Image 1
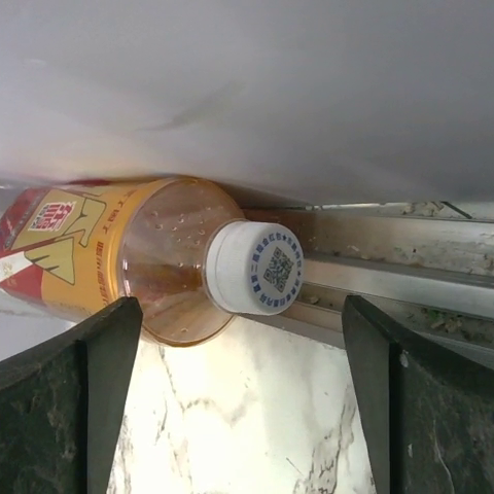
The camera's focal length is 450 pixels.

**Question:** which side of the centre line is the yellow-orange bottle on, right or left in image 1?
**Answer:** left

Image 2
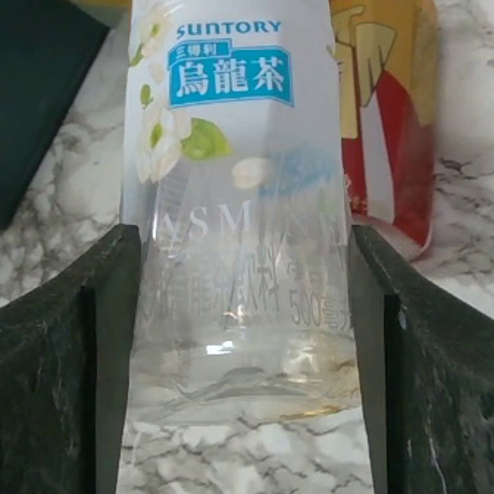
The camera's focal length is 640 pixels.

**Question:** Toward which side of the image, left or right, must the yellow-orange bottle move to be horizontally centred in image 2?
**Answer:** left

